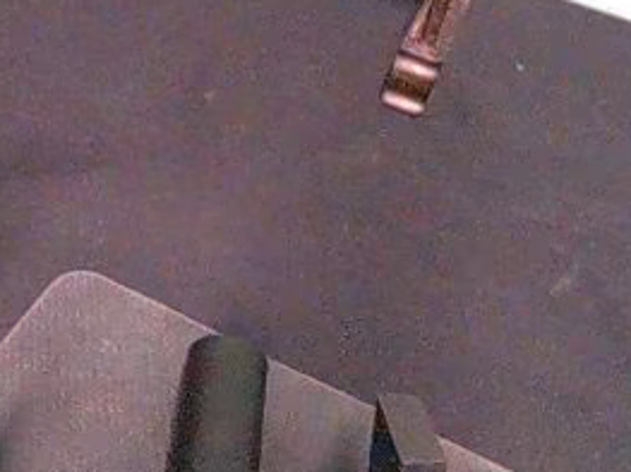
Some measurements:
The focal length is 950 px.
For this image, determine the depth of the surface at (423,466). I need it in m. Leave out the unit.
0.159

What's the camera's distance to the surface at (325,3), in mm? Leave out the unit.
343

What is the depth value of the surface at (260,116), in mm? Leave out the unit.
296

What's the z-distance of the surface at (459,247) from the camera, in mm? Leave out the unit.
275

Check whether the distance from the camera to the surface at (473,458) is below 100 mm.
Nope

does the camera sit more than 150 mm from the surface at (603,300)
Yep

